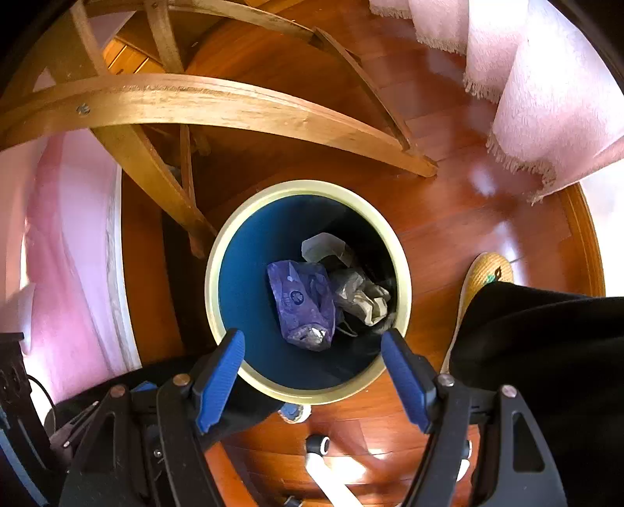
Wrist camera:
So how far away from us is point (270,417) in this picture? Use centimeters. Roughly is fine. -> 53 cm
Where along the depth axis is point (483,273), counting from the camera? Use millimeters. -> 331 mm
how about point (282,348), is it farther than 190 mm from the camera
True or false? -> True
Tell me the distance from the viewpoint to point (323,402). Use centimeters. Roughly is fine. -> 22 cm
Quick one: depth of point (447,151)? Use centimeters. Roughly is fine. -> 41 cm
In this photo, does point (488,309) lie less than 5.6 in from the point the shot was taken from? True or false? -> False
